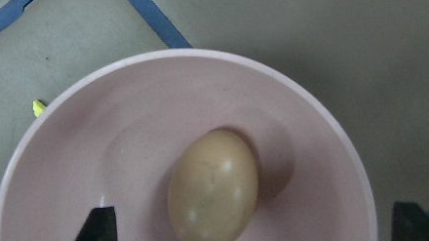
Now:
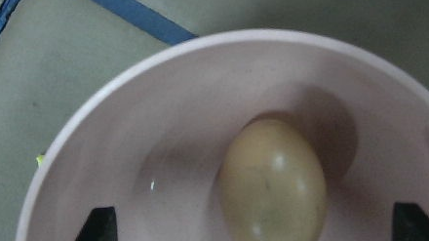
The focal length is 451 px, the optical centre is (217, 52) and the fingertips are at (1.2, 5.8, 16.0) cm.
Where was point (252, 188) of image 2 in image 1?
[200, 179]
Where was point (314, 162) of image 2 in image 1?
[253, 176]
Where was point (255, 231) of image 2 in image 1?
[191, 213]
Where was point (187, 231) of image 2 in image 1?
[134, 201]
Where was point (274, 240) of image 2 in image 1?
[204, 225]
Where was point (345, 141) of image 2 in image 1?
[283, 170]
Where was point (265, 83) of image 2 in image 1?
[236, 103]
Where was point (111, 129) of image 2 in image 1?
[104, 99]
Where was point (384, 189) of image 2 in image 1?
[301, 217]
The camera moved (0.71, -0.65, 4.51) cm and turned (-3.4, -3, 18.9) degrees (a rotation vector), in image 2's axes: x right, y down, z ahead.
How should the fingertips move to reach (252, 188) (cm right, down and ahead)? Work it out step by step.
Match in image 1: (200, 179)
Lens distortion: small
Corrected for the turn = (200, 179) rotated by (3.4, 3, -18.9) degrees = (260, 146)
Disparity in y = 146 - 188 = -42 px
Pixels from centre = 146 - 52 = 94 px
Depth = (focal length × move down - pixels from centre × move ahead) / disparity = (451 × (-0.65) - 94 × 4.51) / (-42) = (-293.15 - 423.94) / (-42) = -717.09 / (-42) = 17.1 cm
Right of the camera = (x - centre x) × depth / focal length = (252 - 217) × 17.1 / 451 = 1.3 cm
Down from the camera = (y - centre y) × depth / focal length = (188 - 52) × 17.1 / 451 = 5.2 cm
From the fingertips = (right, down, depth) - fingertips = (1.3, 5.2, 17.1) - (1.2, 5.8, 16.0) = (0.1, -0.6, 1.1) cm
Would the fingertips close on that exact spot? maybe
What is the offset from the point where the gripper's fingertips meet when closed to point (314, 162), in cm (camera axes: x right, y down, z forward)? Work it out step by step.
Match in image 1: (253, 176)
Lens distortion: small
Corrected for the turn = (253, 176) rotated by (3.4, 3, -18.9) degrees = (310, 127)
Disparity in y = 127 - 162 = -35 px
Pixels from centre = 127 - 52 = 75 px
Depth = (focal length × move down - pixels from centre × move ahead) / disparity = (451 × (-0.65) - 75 × 4.51) / (-35) = (-293.15 - 338.25) / (-35) = -631.4 / (-35) = 18.0 cm
Right of the camera = (x - centre x) × depth / focal length = (314 - 217) × 18.0 / 451 = 3.9 cm
Down from the camera = (y - centre y) × depth / focal length = (162 - 52) × 18.0 / 451 = 4.4 cm
From the fingertips = (right, down, depth) - fingertips = (3.9, 4.4, 18.0) - (1.2, 5.8, 16.0) = (2.7, -1.4, 2.0) cm
Would the fingertips close on that exact spot? no
